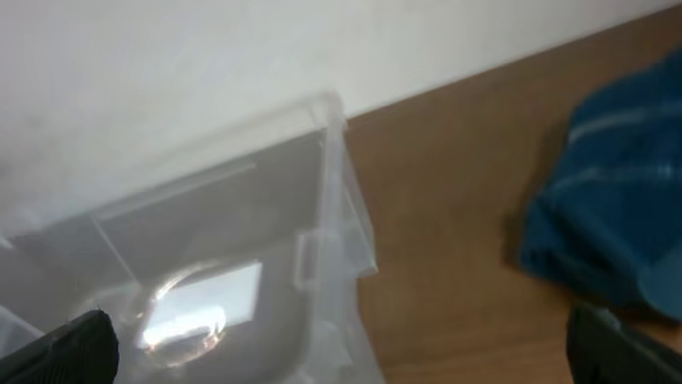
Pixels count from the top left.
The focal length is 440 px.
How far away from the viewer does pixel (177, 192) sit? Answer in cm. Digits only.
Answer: 41.2
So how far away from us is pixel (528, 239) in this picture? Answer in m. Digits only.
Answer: 0.307
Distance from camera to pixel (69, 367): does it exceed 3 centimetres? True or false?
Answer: True.
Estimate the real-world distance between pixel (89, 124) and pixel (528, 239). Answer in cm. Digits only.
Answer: 63.5
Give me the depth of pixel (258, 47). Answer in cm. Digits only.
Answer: 58.1
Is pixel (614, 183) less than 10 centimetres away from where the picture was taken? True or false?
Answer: False.
